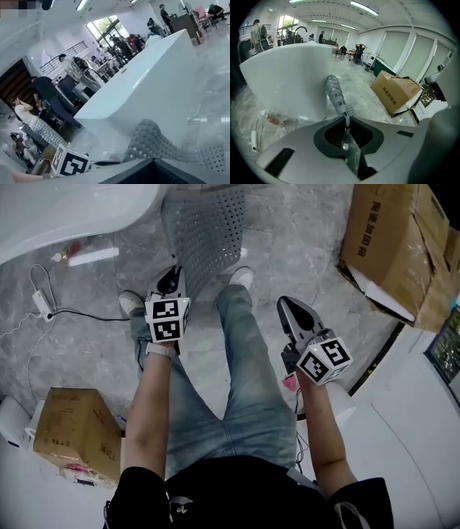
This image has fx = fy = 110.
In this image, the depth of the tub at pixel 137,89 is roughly 47.5 cm.
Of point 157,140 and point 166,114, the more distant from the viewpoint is point 166,114.
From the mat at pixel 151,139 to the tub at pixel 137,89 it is 22.4 cm.
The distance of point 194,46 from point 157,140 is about 249.4 cm.
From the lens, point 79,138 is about 224.7 cm away.
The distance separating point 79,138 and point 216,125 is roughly 239.8 cm.
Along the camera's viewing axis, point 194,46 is 187.4 cm out.
